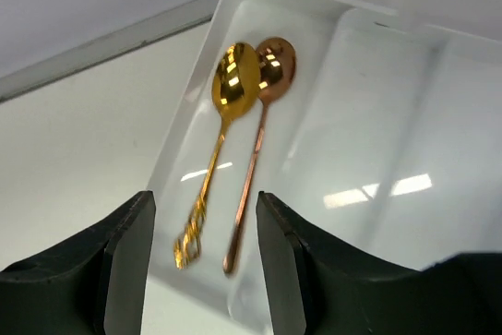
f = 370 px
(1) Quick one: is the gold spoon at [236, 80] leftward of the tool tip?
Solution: no
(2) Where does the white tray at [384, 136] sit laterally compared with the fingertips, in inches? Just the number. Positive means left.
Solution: -5.8
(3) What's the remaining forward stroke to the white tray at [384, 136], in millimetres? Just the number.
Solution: 121
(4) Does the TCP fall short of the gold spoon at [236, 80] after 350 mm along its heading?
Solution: no
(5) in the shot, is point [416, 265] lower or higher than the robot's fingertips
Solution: lower
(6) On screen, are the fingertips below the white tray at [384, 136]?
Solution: yes
